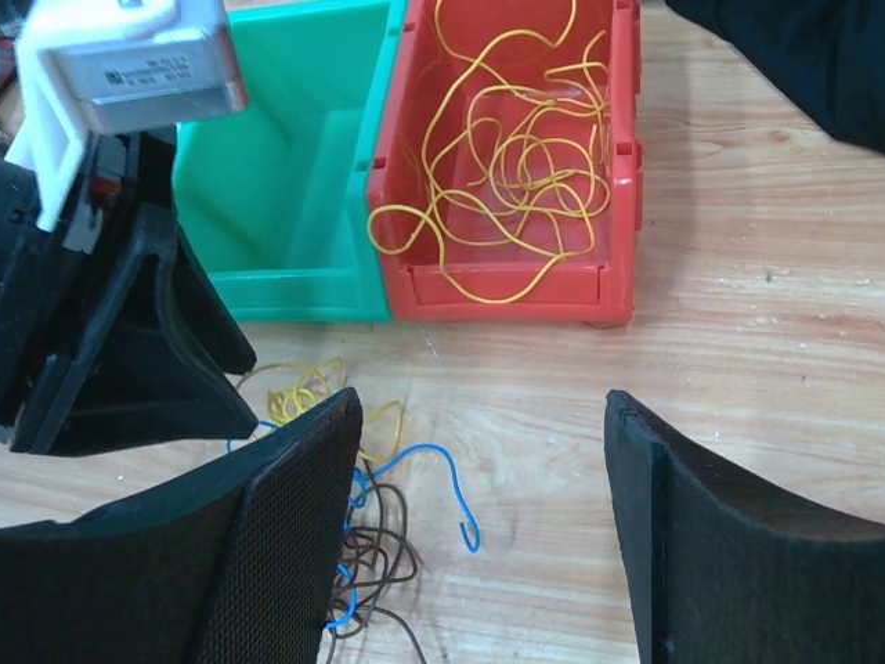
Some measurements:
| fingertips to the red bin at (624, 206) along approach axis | 12 cm |
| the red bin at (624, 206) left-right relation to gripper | right |
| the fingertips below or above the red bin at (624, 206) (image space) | below |
